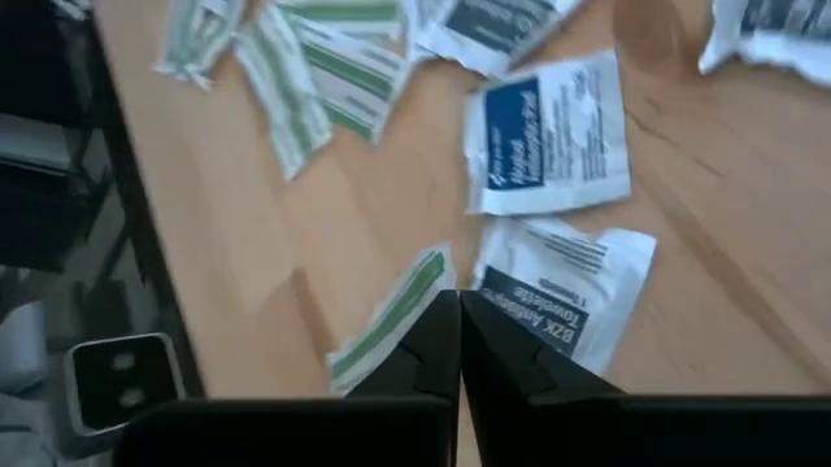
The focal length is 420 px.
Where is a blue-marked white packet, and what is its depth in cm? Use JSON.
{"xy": [561, 276], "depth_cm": 12.8}
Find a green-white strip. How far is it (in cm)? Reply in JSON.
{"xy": [429, 278], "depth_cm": 15.4}
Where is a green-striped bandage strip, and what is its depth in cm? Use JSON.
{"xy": [269, 52], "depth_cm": 20.5}
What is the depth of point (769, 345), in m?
0.102
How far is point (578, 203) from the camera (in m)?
0.127
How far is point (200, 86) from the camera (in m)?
0.239
